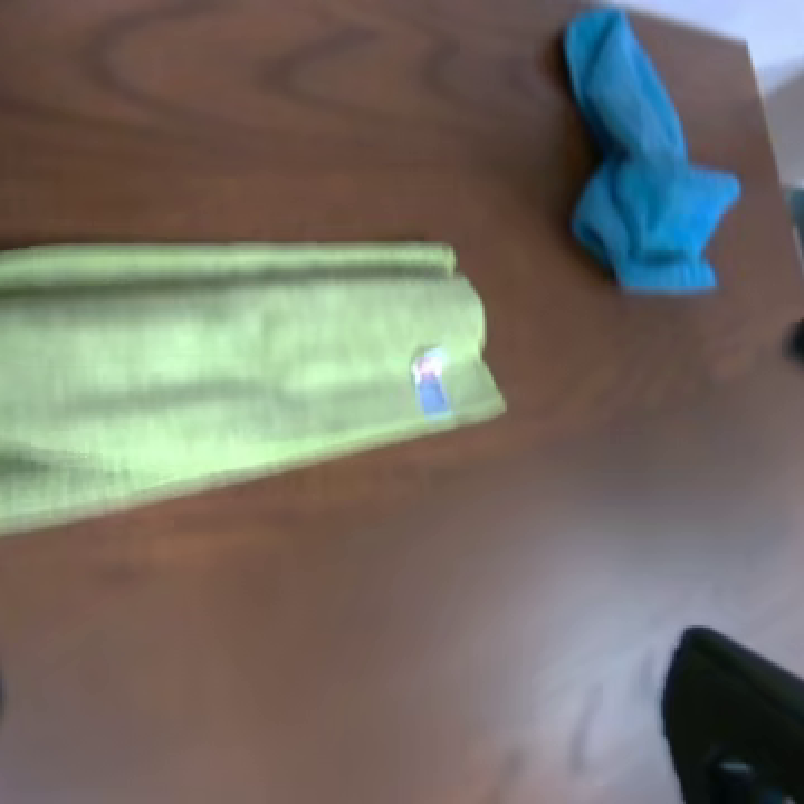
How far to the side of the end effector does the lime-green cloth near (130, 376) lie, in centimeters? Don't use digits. left eight centimetres
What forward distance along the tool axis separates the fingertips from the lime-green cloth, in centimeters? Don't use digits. twenty-one centimetres
